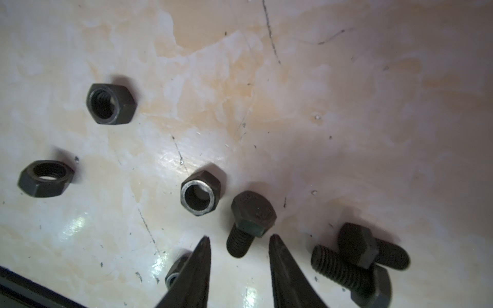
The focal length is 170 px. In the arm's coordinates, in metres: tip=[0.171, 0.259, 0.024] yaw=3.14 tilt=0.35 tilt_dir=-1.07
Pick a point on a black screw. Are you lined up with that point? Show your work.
Black screw: at (253, 210)
Spot straight below the gripper: (238, 243)
Gap right in the picture ≈ 0.008 m
Gap up in the picture ≈ 0.020 m
Picture right, in the arm's axes = (cos(yaw), sin(yaw)) = (cos(3.14), sin(3.14)) = (-1.000, 0.002)
Picture up, in the arm's axes = (-sin(yaw), cos(yaw)) = (-0.002, -1.000)
Move = gap right × picture right + gap up × picture up = 0.008 × (-1.000, 0.002) + 0.020 × (-0.002, -1.000) = (-0.008, -0.020) m
New position = tip + move = (0.171, 0.259) + (-0.008, -0.020) = (0.163, 0.239) m
Length of the move = √((-0.008)² + (-0.020)²) = 0.022 m
Lined up (within 0.02 m)? 0.022 ≥ 0.02, so no
